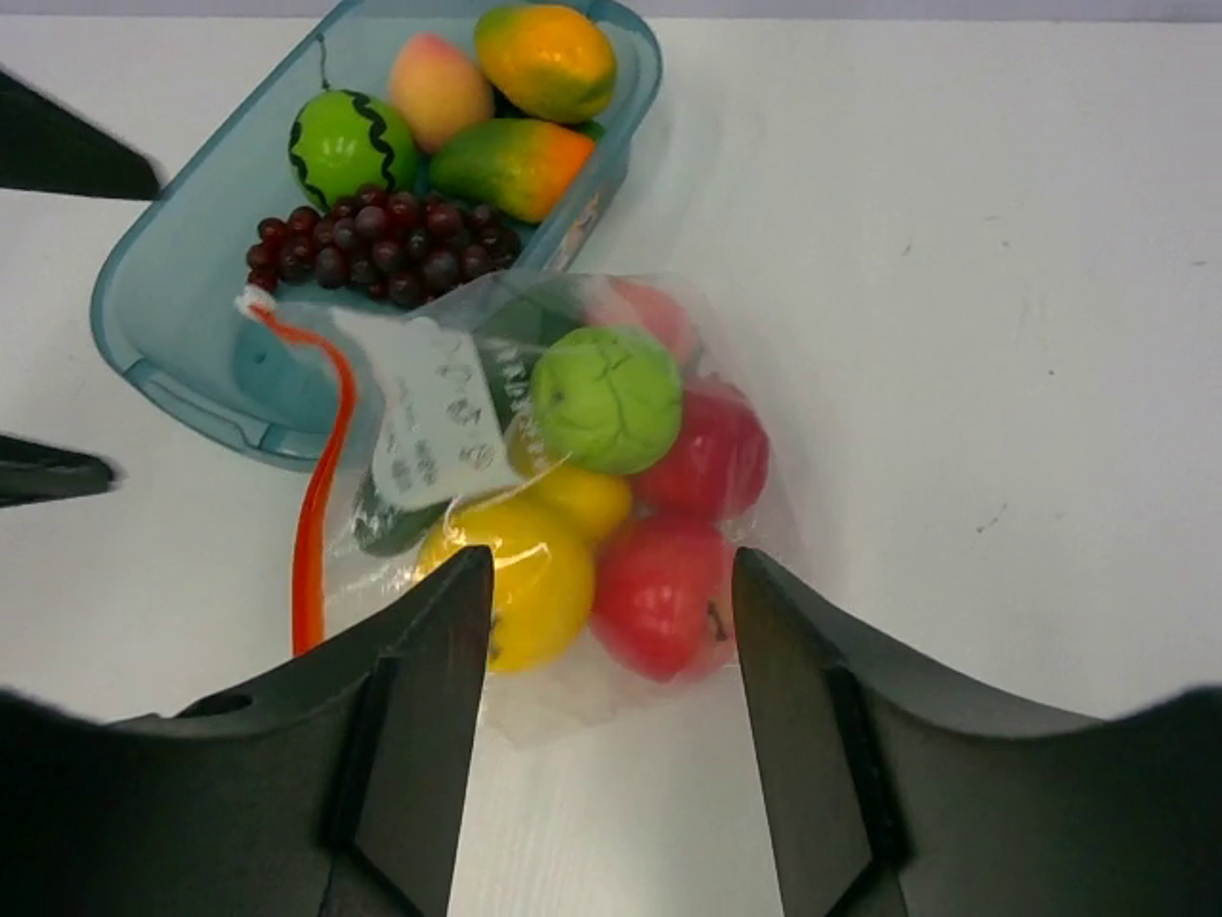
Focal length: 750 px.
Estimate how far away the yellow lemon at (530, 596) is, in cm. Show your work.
Real span ≈ 7.5 cm
Opposite edges: (462, 506), (568, 646)
Apparent span = sqrt((568 - 462)^2 + (646 - 506)^2) = 176 px
Depth = focal length * real span / apparent span = 750 * 7.5 / 176 = 32.0 cm
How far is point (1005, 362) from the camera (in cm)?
44.0
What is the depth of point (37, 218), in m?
0.585
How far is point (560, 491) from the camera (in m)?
0.316
